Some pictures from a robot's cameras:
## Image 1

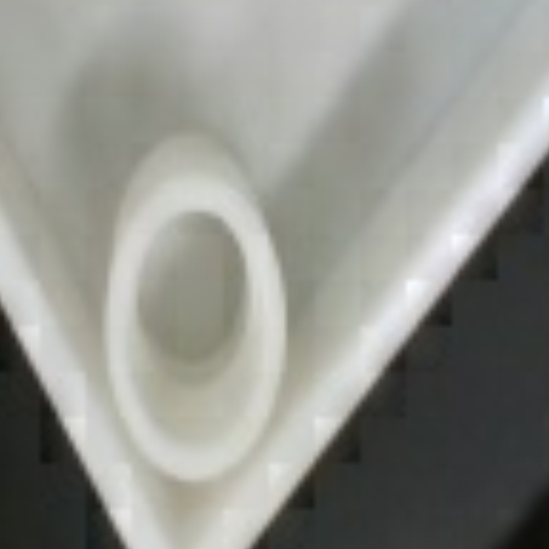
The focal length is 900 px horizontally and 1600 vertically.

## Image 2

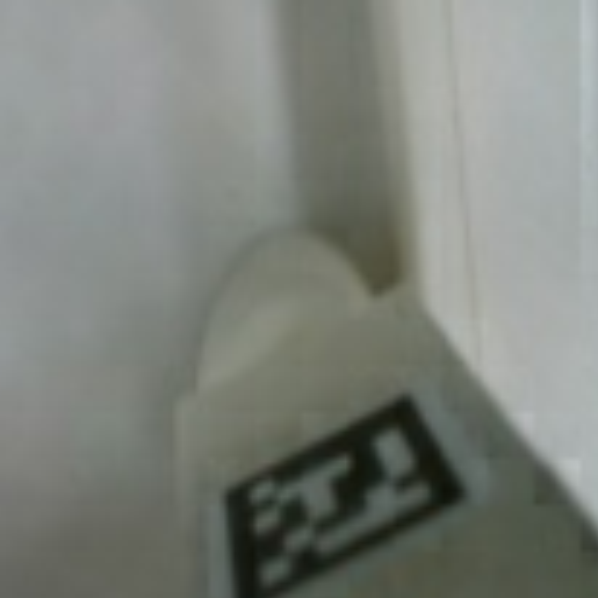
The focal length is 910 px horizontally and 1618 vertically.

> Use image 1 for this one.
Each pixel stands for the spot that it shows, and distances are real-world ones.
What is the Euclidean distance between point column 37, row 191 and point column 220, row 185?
4.4 cm
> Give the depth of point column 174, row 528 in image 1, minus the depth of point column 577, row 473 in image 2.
3.6 cm
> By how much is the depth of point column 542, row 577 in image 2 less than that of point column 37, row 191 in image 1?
10.8 cm
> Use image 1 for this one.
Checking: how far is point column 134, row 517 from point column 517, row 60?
8.7 cm
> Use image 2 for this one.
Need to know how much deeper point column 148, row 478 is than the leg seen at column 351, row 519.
6.6 cm
